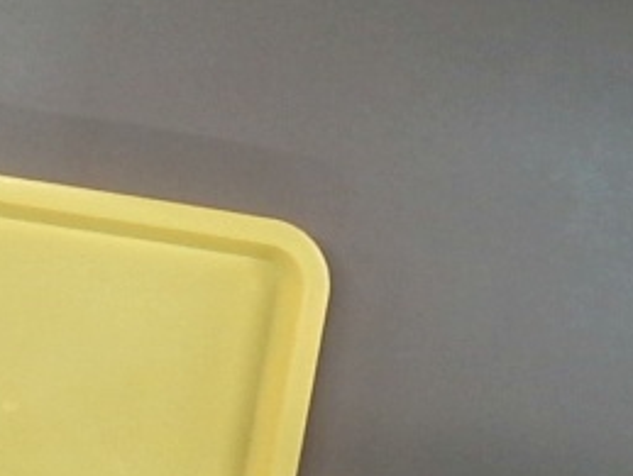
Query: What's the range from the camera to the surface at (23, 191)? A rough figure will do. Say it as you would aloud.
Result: five hundred millimetres
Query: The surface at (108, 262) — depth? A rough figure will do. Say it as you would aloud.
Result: five hundred thirty-two millimetres
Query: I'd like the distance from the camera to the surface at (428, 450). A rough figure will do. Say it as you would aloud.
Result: five hundred seventy-three millimetres
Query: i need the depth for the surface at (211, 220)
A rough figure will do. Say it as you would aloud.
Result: five hundred twenty millimetres
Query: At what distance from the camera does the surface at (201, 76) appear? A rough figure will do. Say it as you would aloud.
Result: five hundred thirty-eight millimetres
